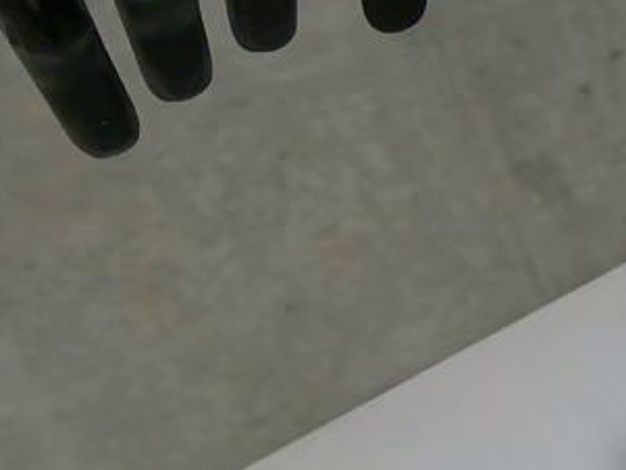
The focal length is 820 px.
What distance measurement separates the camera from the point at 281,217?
26.26 inches

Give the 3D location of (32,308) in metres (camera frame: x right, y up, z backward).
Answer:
(-0.211, -0.058, -0.648)

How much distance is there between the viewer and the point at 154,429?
66.2cm

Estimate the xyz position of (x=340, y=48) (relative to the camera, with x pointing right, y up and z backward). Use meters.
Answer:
(0.023, 0.145, -0.667)

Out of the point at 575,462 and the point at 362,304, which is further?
the point at 362,304

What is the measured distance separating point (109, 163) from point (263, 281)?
145 mm

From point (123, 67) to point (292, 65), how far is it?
0.125 metres

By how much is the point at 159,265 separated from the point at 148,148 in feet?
0.291

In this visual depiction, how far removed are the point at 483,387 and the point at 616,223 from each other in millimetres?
217

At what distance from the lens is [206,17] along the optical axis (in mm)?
651

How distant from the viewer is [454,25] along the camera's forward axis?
677 millimetres

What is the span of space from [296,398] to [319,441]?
1.85 inches

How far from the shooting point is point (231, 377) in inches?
26.28

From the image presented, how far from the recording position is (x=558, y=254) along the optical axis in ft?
2.284

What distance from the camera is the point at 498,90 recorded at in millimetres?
684

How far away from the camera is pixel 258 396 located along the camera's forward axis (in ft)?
2.201

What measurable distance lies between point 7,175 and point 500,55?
0.395 metres

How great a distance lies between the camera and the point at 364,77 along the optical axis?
671 millimetres

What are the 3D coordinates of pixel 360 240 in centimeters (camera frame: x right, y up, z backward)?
(4.0, -0.5, -67.6)

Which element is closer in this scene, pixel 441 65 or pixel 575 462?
pixel 575 462
